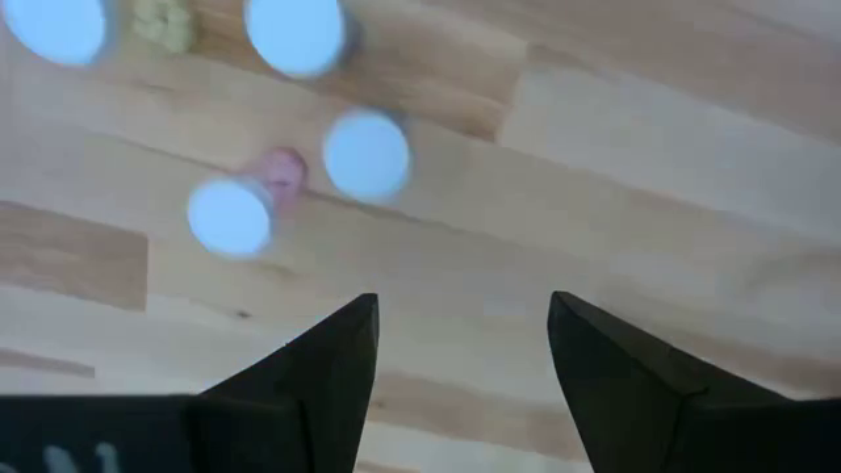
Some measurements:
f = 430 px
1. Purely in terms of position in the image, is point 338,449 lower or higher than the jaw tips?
Lower.
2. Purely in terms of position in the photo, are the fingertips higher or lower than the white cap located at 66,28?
Lower.
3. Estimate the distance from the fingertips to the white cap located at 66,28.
~13.0 centimeters.
